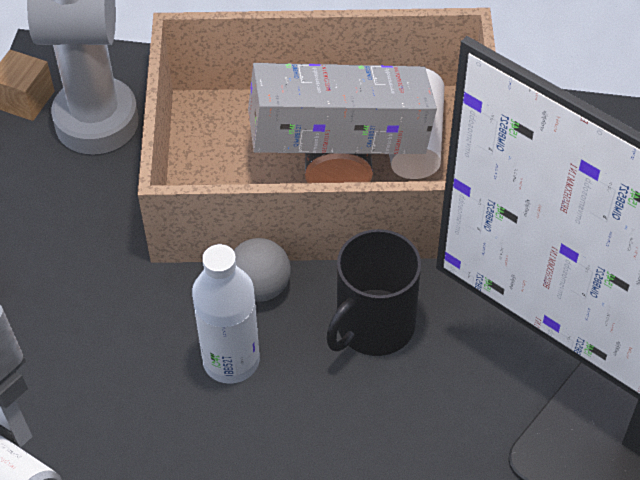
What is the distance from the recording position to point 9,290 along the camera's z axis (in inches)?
56.35

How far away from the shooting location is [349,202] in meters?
1.37

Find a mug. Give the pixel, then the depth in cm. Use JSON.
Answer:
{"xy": [375, 274], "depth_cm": 140.0}

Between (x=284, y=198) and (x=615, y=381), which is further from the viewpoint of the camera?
(x=284, y=198)

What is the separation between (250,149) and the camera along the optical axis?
5.052 ft

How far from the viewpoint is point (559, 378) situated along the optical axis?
1362 mm

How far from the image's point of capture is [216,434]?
4.357ft

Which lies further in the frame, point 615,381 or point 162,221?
point 162,221

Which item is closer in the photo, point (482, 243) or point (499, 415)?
point (482, 243)

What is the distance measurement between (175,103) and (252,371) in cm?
38.1

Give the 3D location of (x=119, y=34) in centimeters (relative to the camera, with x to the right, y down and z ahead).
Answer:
(-40.8, -41.8, 272.2)

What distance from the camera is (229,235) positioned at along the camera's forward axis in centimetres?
141.3

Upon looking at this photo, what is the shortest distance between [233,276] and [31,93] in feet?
1.45

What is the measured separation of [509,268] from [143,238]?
44.7 centimetres

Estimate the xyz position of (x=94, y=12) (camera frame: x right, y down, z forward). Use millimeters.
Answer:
(-233, -235, 1382)

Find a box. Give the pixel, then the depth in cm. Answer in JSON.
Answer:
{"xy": [340, 109], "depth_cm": 136.8}

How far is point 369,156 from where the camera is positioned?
1.47 metres

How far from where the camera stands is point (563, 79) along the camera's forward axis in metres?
2.64

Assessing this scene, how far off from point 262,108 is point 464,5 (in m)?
1.50
